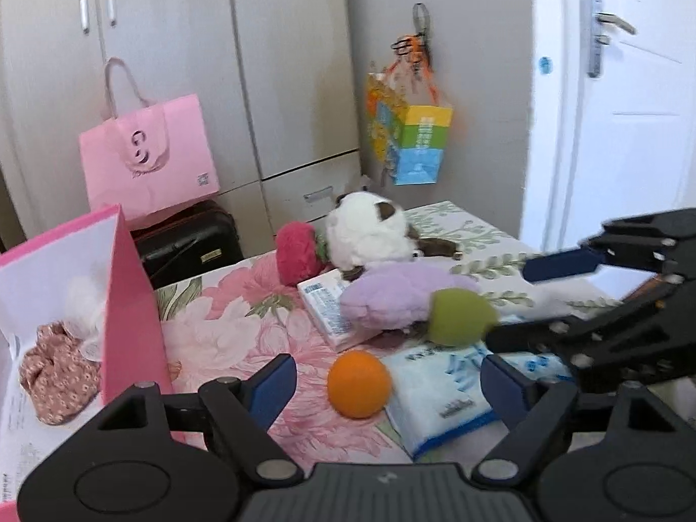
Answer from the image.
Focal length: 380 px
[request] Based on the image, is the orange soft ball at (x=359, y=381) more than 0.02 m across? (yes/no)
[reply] Yes.
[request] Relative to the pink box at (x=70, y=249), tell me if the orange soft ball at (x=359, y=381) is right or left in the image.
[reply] Right.
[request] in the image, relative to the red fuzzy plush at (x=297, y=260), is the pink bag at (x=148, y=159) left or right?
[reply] Left.
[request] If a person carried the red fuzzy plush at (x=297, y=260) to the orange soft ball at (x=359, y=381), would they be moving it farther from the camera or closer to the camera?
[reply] Closer.
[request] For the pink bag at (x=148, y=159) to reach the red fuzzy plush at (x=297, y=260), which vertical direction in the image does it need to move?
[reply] Down.
